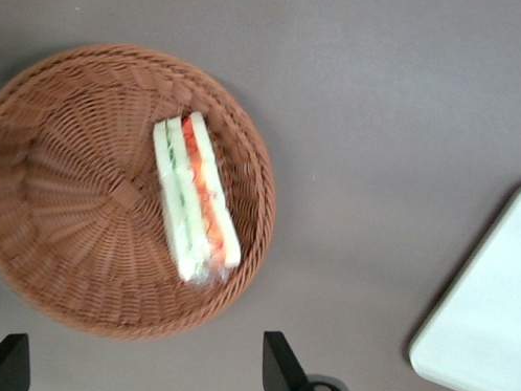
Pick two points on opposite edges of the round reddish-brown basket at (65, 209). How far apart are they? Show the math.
Physical size ≈ 28.3 cm
Edge pixels: (121, 45), (121, 337)
Size in the image = 337 - 45 = 292 px
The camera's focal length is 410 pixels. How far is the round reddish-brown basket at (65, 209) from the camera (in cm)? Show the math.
Distance from the camera = focal length · physical size / size in the image = 410 · 28.3 / 292 = 39.7 cm
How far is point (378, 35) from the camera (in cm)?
37.9
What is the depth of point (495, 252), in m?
0.43
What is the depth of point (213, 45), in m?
0.39
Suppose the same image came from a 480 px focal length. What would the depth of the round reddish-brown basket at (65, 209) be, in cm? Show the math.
Distance from the camera = focal length · physical size / size in the image = 480 · 28.3 / 292 = 46.5 cm
